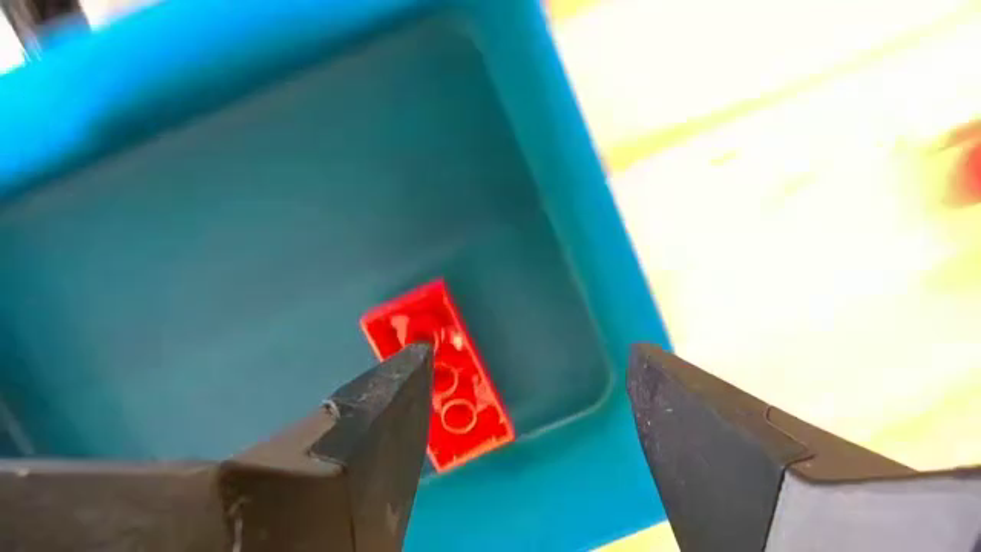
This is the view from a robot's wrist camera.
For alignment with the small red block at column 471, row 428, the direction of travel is left.
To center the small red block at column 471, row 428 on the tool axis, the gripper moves 1.9 cm to the left and 6.0 cm down.
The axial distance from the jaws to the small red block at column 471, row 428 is 5.9 cm.
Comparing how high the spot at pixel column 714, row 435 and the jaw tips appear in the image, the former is lower.
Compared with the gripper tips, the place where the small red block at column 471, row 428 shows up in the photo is lower.
